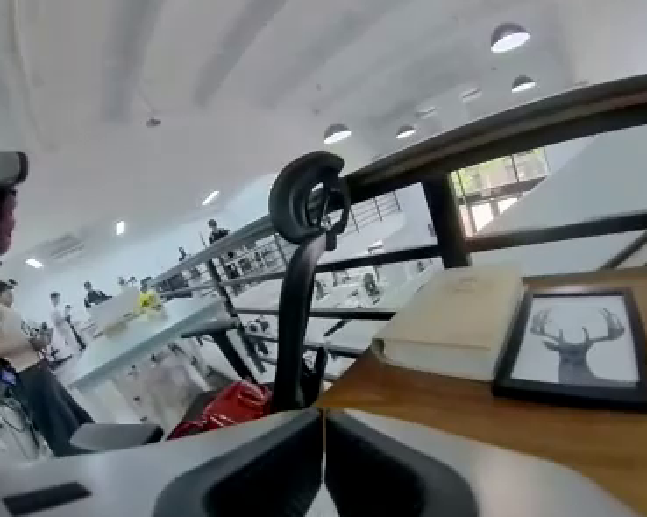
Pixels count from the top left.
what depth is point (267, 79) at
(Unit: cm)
389 cm
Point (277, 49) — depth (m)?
3.33 m
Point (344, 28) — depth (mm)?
3256 mm
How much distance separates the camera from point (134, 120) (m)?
3.33 m
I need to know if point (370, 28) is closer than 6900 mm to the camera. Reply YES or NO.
YES
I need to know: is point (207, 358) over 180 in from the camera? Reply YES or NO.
NO
